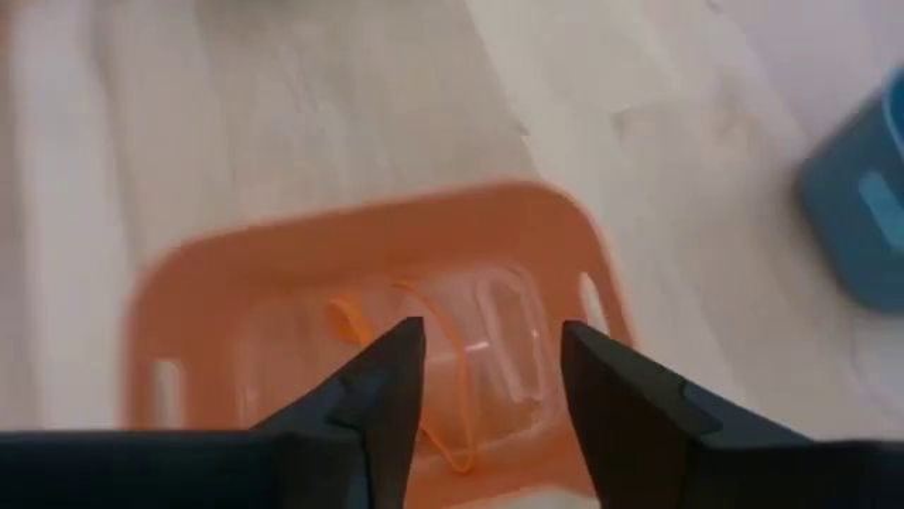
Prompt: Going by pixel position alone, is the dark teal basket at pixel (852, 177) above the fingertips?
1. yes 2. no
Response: 1

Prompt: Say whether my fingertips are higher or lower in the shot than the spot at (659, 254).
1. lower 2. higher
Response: 1

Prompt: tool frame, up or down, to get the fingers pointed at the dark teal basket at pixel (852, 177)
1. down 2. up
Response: 2

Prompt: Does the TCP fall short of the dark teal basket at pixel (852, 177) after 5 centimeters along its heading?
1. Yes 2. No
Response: 1

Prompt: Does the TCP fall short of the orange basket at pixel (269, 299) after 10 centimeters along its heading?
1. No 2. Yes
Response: 1

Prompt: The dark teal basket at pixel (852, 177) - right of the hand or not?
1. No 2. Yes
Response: 2

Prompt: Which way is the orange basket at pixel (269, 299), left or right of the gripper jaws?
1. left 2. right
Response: 1

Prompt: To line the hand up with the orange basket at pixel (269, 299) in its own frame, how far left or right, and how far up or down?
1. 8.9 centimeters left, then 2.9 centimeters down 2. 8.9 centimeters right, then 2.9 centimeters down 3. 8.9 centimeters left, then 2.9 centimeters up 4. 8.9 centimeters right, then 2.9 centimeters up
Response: 1

